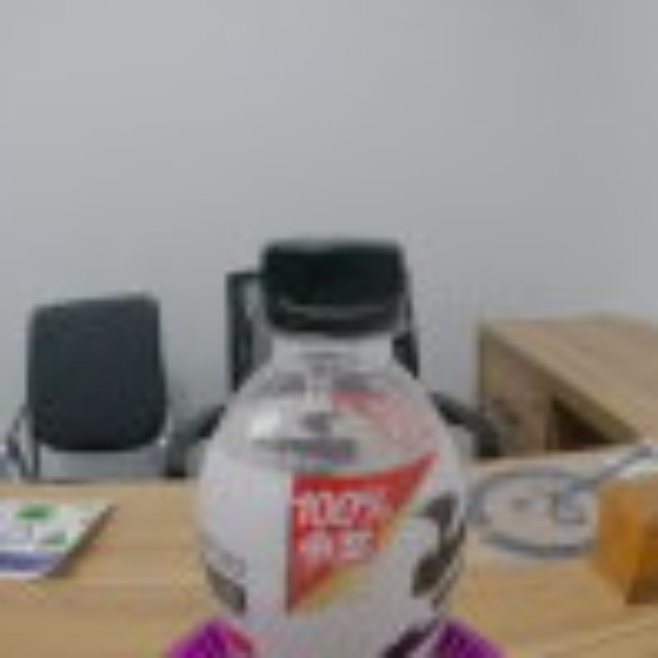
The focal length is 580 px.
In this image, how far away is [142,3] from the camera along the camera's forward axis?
4.808ft

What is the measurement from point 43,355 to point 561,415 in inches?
48.37

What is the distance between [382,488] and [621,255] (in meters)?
1.612

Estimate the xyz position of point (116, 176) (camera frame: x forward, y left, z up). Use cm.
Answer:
(155.4, 60.5, 44.9)

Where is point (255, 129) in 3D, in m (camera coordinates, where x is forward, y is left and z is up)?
(1.569, 0.204, 0.566)

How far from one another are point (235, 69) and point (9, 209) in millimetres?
779

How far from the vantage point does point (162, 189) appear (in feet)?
5.162

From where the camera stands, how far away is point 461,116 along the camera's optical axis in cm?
160.6

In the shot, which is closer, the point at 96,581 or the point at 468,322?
the point at 96,581

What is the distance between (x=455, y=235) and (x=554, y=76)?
628 mm

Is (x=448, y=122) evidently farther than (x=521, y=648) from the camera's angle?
Yes

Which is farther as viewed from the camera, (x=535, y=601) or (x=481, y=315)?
(x=481, y=315)

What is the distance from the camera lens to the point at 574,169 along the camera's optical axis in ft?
5.445

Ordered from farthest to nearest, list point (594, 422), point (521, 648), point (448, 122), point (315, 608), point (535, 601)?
point (448, 122), point (594, 422), point (535, 601), point (521, 648), point (315, 608)

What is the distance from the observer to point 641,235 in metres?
1.353

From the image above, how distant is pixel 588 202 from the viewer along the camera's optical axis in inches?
63.70

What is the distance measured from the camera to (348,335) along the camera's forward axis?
99 millimetres

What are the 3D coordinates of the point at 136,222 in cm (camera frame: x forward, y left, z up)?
(158.3, 54.7, 31.3)

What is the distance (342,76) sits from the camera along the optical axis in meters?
1.560

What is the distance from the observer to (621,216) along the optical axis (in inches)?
56.95

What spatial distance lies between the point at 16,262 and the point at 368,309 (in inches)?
69.14

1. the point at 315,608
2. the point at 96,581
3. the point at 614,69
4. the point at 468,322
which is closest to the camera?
the point at 315,608

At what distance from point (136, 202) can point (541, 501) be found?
1.400 metres
